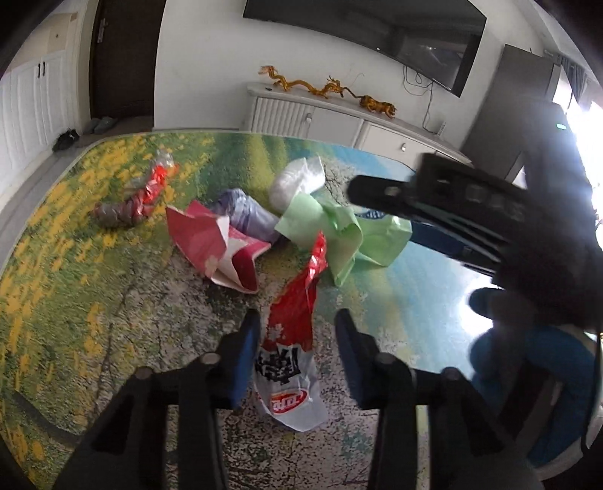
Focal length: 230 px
Is the surface at 132,234 out past 300 mm from the camera?
No
Is the surface at 243,93 out past 600 mm from the camera?
Yes
Is the surface at 378,199 out past 61 mm from the camera?
Yes
Is the surface at 328,270 out past 300 mm from the camera?
No
Is the surface at 435,242 out past 330 mm from the camera?
No
